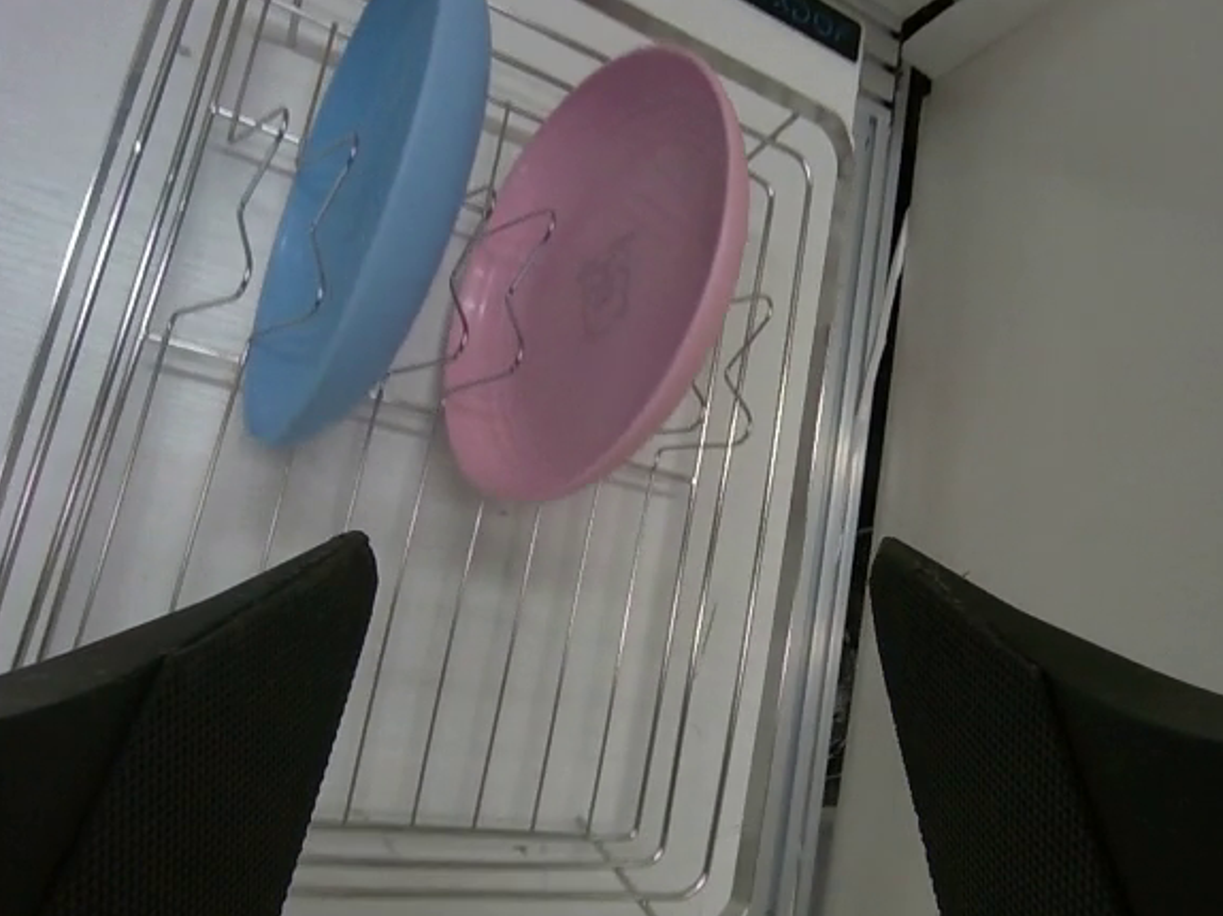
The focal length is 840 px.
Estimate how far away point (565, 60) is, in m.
0.470
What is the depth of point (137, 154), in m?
0.370
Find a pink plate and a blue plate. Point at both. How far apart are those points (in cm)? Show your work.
Pink plate: pixel (599, 284), depth ≈ 36.5 cm
Blue plate: pixel (405, 96), depth ≈ 23.9 cm
Offset in the image plane ≈ 5.5 cm
Depth offset = 36.5 - 23.9 = 12.6 cm
Straight-line distance = √(offset in the image plane² + depth offset²) = √(5.5² + 12.6²) = 13.7 cm
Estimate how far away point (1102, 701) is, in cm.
7.6
